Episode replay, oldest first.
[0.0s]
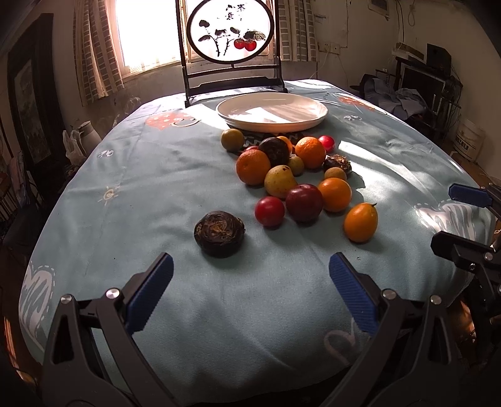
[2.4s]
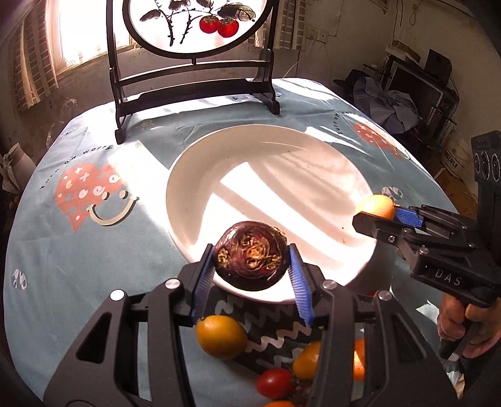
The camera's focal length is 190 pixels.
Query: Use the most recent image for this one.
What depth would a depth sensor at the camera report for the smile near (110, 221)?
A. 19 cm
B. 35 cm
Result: A.
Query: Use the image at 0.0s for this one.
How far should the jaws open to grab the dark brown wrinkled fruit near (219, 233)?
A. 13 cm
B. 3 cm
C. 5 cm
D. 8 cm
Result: C.
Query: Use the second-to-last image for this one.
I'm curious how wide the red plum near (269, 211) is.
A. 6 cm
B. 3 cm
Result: B.
